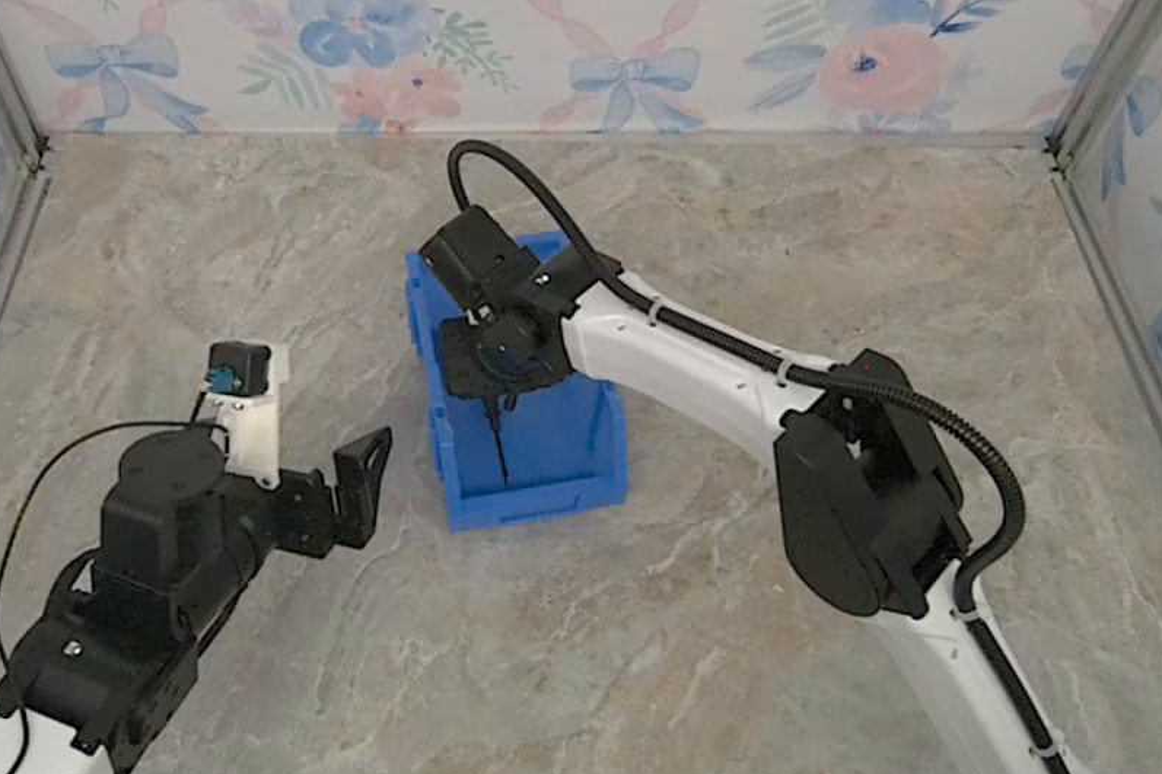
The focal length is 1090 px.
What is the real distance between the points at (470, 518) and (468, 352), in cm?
13.6
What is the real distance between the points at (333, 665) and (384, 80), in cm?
61.4
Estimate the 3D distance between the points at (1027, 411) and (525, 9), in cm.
62.3
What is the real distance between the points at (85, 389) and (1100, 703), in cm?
90.1
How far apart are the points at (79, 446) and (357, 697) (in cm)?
35.0
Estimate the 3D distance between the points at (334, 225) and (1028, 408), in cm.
70.3
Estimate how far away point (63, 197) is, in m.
1.178
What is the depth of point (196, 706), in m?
0.848
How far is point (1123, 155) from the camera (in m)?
1.173
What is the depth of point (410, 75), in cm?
119.3
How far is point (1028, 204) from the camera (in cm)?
116.9
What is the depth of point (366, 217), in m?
1.156
